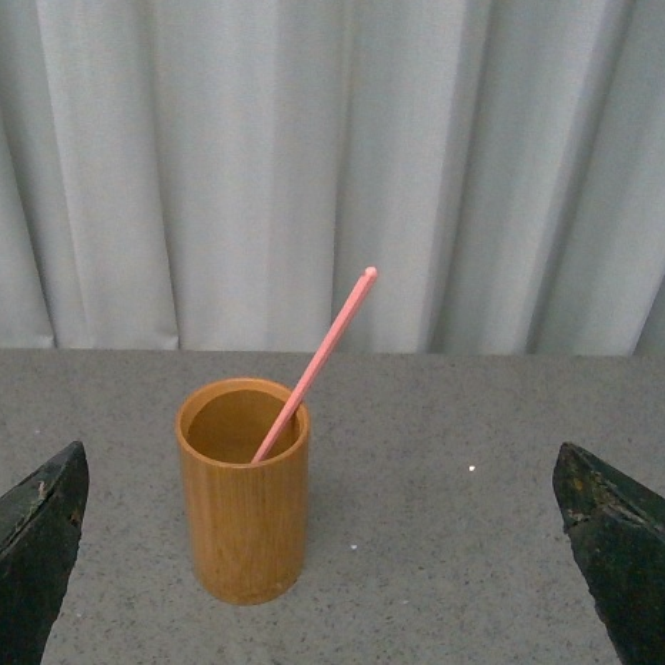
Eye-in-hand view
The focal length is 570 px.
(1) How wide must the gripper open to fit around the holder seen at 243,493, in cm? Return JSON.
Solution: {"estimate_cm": 7.6}
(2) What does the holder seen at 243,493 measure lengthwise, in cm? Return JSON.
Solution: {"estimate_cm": 15.0}
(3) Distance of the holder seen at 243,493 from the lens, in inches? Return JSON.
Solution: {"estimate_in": 12.8}
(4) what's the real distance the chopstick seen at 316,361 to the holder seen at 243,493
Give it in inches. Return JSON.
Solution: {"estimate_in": 3.4}
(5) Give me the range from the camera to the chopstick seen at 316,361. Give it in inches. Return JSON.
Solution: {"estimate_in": 13.5}
